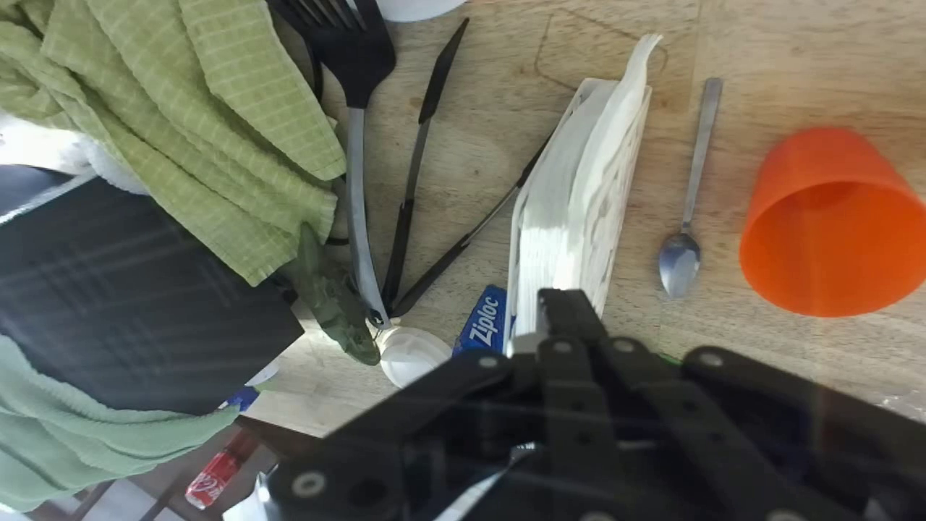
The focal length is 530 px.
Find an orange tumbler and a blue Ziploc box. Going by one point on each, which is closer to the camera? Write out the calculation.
Orange tumbler: at (825, 162), depth ≈ 24.5 cm
Blue Ziploc box: at (484, 319), depth ≈ 42.6 cm
Compare the depths: 24.5 < 42.6
Answer: orange tumbler
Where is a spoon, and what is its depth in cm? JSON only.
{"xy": [679, 263], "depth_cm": 36.1}
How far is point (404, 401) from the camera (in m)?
0.106
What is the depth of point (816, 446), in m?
0.101
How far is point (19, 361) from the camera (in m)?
0.377
